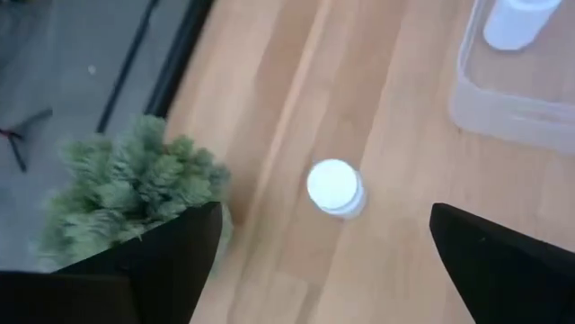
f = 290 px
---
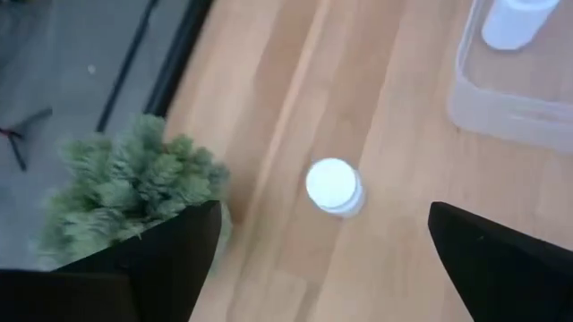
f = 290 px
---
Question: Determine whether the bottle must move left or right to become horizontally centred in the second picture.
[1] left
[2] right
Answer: 1

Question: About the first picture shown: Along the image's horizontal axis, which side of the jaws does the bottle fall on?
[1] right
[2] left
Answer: 1

